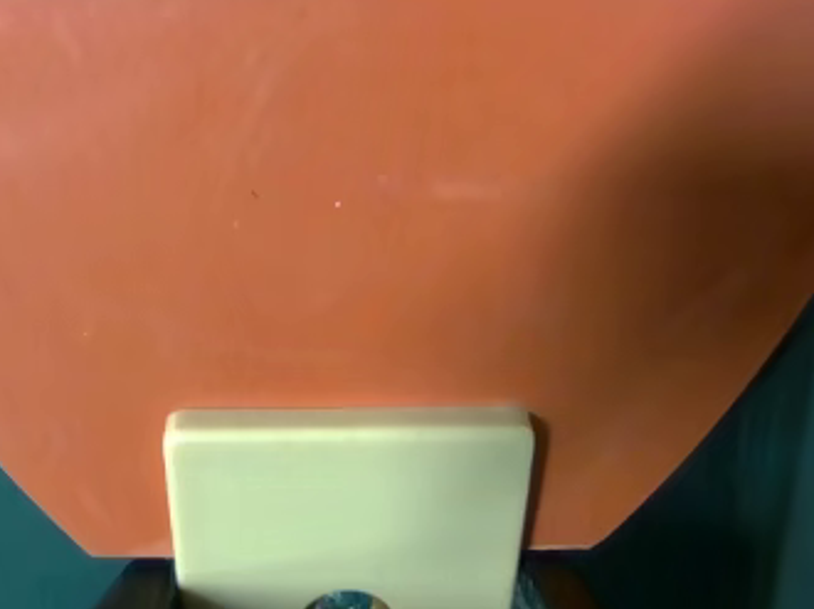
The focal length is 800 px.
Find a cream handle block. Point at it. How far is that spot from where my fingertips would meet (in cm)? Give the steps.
Where the fingertips would meet: at (333, 593), depth: about 9.5 cm
Cream handle block: at (356, 499), depth: about 7.3 cm
Ahead = object depth - fingertip depth = 7.3 - 9.5 = -2.2 cm
Right of the fingertips: about 0.2 cm
Down from the fingertips: about -1.7 cm
Distance = sqrt(ahead^2 + right^2 + down^2) = sqrt((-2.2)^2 + 0.2^2 + (-1.7)^2) = 2.8 cm
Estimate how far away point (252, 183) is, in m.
0.06
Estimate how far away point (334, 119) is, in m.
0.06
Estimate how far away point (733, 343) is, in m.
0.07
